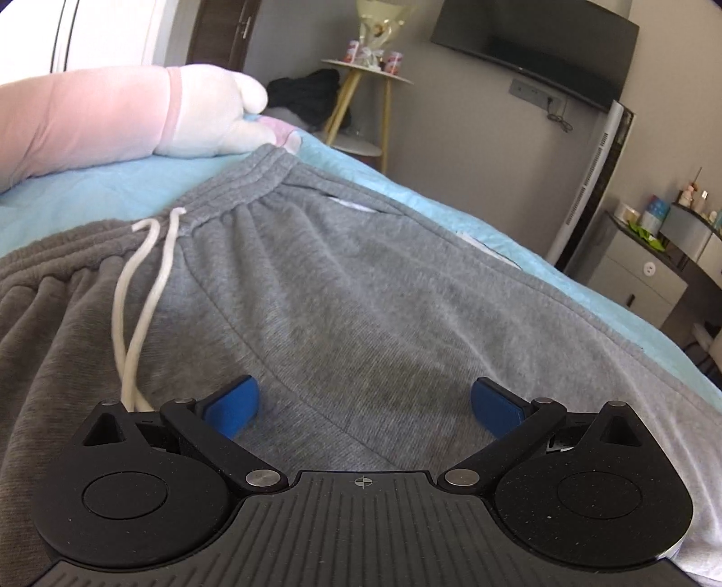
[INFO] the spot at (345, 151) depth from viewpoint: 60 inches
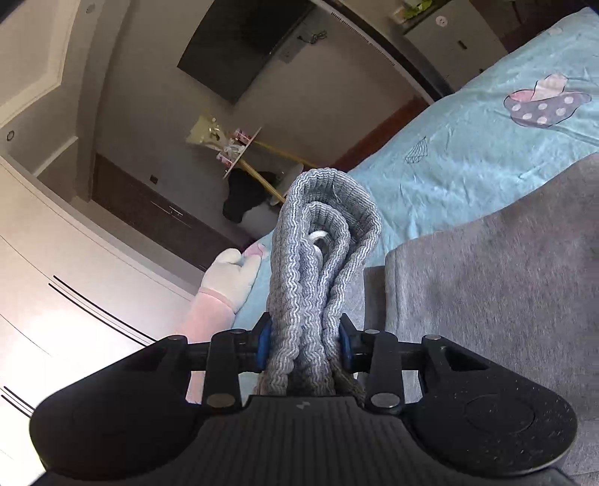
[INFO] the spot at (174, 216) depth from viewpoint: 114 inches
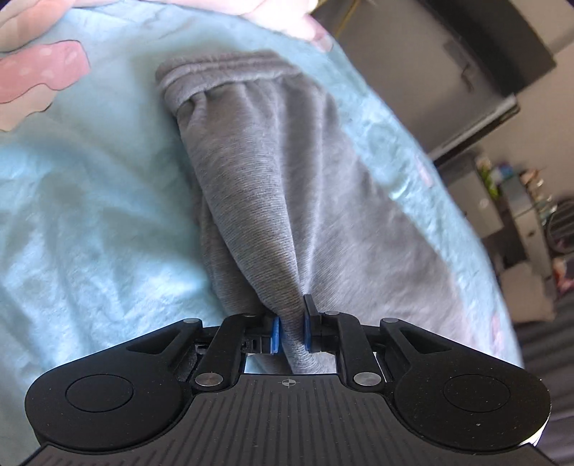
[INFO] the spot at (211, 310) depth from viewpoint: 6 inches
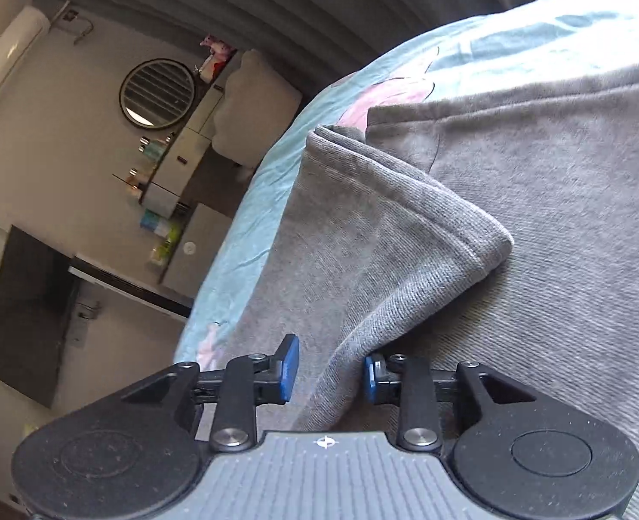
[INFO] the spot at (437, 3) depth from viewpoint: 25 inches
